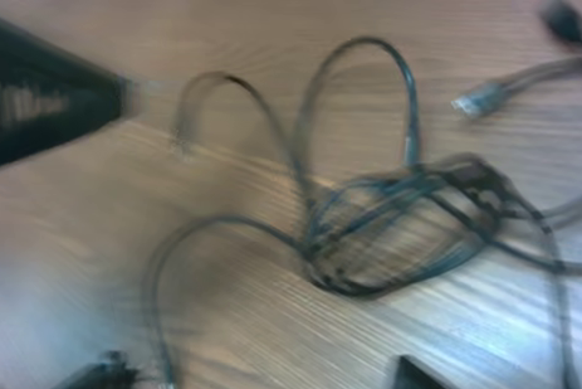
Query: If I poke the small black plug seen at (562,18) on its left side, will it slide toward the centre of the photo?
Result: no
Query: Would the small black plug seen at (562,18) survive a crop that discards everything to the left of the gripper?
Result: yes
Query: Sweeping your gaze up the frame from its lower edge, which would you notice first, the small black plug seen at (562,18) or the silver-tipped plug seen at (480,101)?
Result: the silver-tipped plug
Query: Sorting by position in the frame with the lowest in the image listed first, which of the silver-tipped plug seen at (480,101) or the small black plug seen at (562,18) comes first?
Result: the silver-tipped plug
